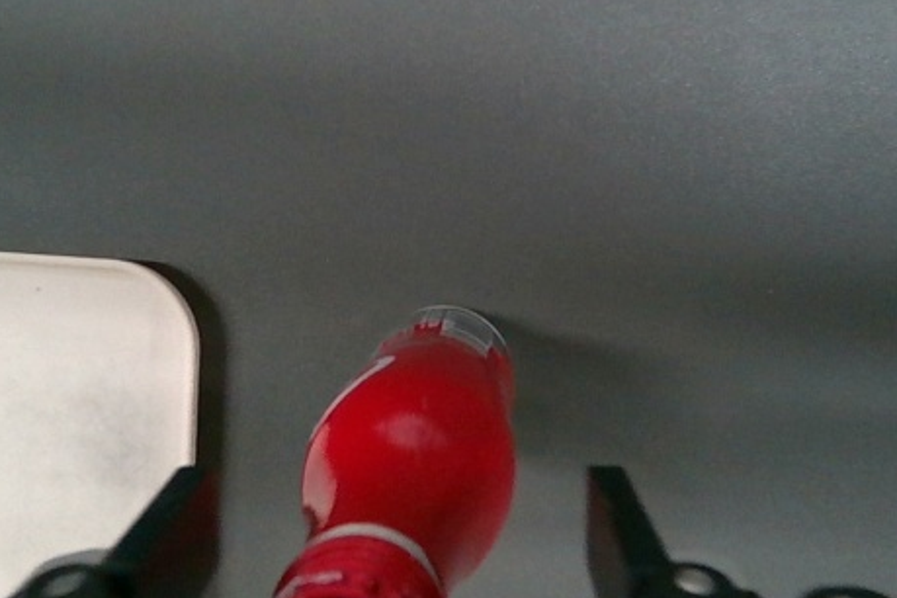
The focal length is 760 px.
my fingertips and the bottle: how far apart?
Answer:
roughly 1.3 cm
